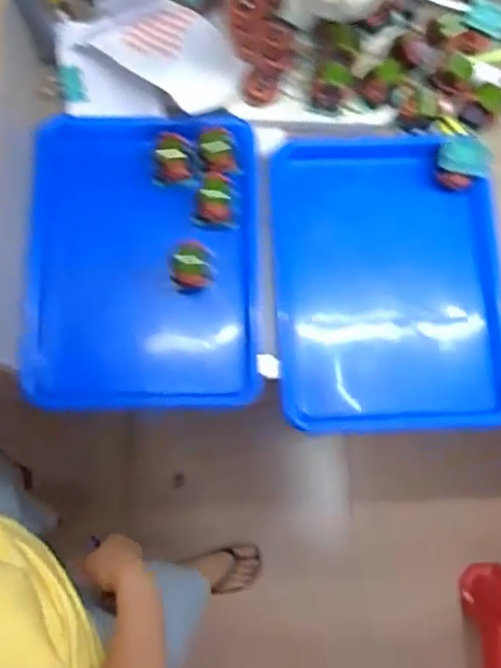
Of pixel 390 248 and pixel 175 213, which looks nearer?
pixel 175 213

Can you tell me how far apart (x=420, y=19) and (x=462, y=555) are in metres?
1.155

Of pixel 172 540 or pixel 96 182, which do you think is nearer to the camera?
pixel 96 182

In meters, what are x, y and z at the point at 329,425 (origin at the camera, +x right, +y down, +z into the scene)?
(0.082, 0.095, 0.607)

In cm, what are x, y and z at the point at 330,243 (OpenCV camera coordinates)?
(10.6, -12.0, 76.7)

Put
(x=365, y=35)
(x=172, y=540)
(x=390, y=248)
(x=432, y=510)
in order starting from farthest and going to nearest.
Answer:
(x=432, y=510), (x=172, y=540), (x=390, y=248), (x=365, y=35)

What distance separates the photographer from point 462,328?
0.707 metres

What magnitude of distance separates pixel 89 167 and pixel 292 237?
0.268 metres

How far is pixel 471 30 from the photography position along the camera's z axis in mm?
694

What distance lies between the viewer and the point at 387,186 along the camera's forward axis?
27.93 inches

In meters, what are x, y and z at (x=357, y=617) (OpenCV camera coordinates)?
(0.250, 0.660, 1.365)

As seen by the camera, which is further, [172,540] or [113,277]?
[172,540]

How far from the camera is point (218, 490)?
51.87 inches

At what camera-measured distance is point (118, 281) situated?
2.175 ft

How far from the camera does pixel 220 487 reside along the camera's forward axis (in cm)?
132.5

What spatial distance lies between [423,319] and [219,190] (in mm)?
304

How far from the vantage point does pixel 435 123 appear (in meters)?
0.684

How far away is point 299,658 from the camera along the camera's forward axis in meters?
1.323

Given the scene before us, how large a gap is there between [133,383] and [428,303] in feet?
1.258

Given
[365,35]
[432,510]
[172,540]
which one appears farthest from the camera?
[432,510]

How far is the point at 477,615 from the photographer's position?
123.5cm

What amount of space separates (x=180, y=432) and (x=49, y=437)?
30.9cm

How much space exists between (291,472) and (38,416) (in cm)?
61.7
